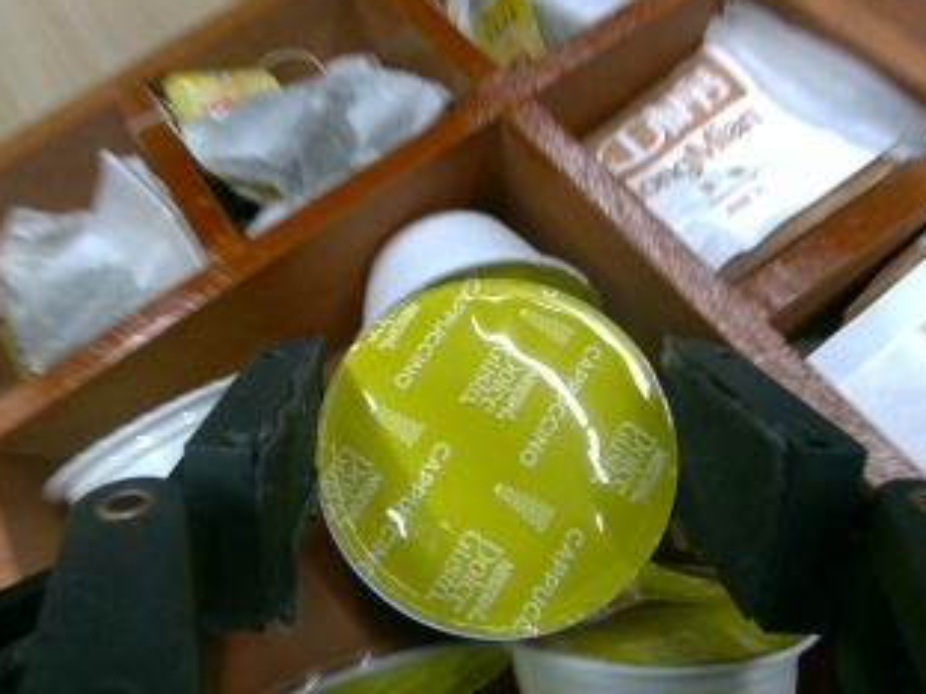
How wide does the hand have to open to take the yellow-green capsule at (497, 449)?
Roughly 5.3 cm.

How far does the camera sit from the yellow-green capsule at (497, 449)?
8.6 cm.

